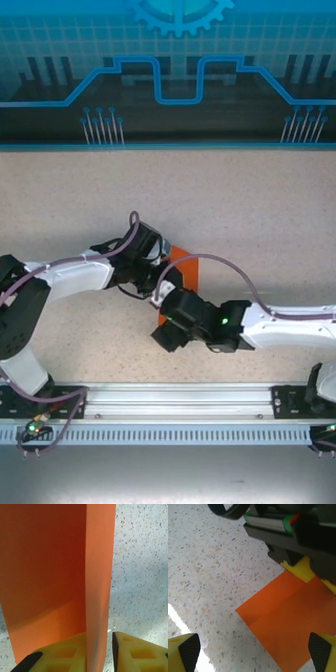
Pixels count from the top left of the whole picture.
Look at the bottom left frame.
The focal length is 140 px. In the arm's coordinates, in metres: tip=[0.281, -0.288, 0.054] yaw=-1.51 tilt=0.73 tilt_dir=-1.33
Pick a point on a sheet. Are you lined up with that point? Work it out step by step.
Sheet: at (42, 574)
Spot straight below the gripper: (81, 620)
Offset right in the picture ≈ -0.022 m
Offset up in the picture ≈ 0.041 m
Picture right, in the arm's axes = (cos(yaw), sin(yaw)) = (cos(-1.51), sin(-1.51)) = (0.061, -0.998)
Picture up, in the arm's axes = (-sin(yaw), cos(yaw)) = (0.998, 0.061)
Move = offset right × picture right + offset up × picture up = -0.022 × (0.061, -0.998) + 0.041 × (0.998, 0.061) = (0.040, 0.024) m
New position = tip + move = (0.281, -0.288) + (0.040, 0.024) = (0.321, -0.264) m
Distance to move = √(0.040² + 0.024²) = 0.047 m
Lined up (within 0.02 m)? 0.047 ≥ 0.02, so no
